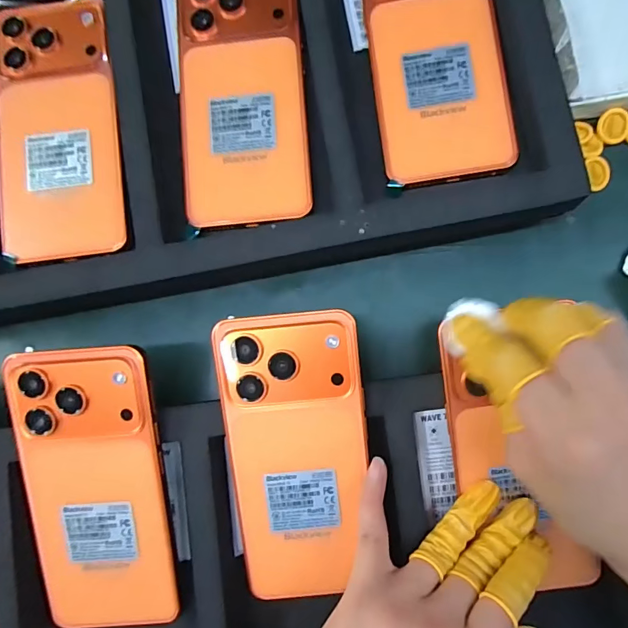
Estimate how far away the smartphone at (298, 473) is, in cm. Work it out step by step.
Edge pixels: (278, 314), (309, 597)
True span across the line of sight ≈ 15.8 cm
Apparent span = √((309 − 278)² + (597 − 314)²) = 285 px
Focal length ≈ 410 px
Depth = focal length × true span / apparent span = 410 × 15.8 / 285 = 22.7 cm
